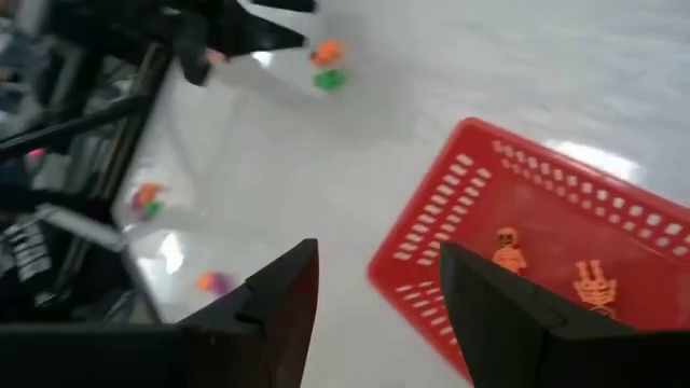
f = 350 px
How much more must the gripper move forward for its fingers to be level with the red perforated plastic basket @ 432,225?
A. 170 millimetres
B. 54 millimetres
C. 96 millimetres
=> C
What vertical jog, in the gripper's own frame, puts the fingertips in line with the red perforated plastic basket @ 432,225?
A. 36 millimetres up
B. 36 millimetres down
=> B
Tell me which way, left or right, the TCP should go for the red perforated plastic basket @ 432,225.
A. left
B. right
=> B
